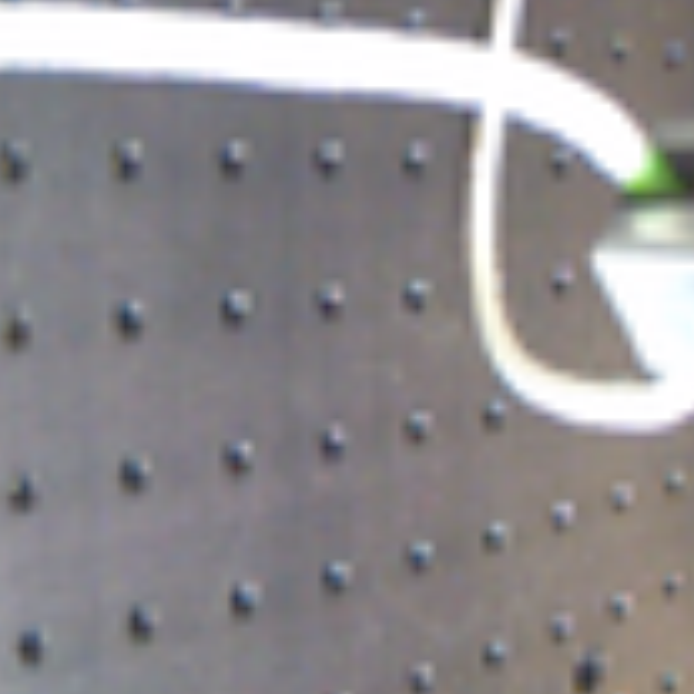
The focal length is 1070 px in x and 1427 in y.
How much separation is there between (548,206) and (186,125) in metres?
0.111

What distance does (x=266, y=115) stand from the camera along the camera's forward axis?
251mm

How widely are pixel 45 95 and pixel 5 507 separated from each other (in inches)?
2.63

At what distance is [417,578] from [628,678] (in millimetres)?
93

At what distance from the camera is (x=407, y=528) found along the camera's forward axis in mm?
281

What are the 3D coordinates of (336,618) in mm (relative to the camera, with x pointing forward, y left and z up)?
(271, 3, -52)

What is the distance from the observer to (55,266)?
22.6 cm

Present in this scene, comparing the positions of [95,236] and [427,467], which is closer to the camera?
[95,236]

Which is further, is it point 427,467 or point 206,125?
point 427,467

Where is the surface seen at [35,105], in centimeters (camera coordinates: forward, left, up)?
(22.1, 6.7, 3.8)

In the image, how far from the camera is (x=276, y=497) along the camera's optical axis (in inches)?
10.21

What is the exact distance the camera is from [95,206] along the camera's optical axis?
0.754 ft

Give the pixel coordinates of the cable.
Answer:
(145, 55)

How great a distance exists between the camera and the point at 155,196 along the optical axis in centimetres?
23.7

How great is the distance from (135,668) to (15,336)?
64 mm

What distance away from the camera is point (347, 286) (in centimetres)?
26.6

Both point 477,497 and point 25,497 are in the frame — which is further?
point 477,497

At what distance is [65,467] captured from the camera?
0.230 meters
